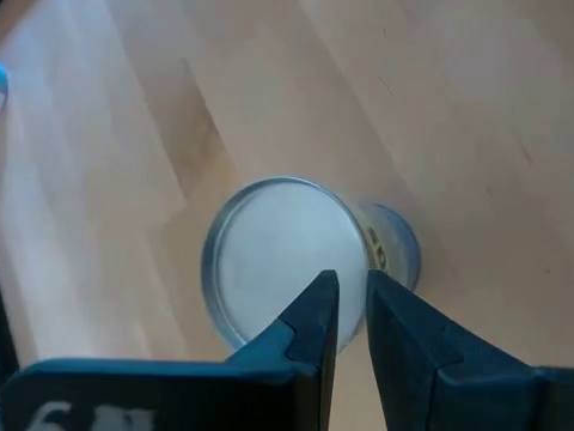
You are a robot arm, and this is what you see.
Determine whether the upright can is within 8 cm of the end-effector fingertips. Answer in JSON. -> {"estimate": true}
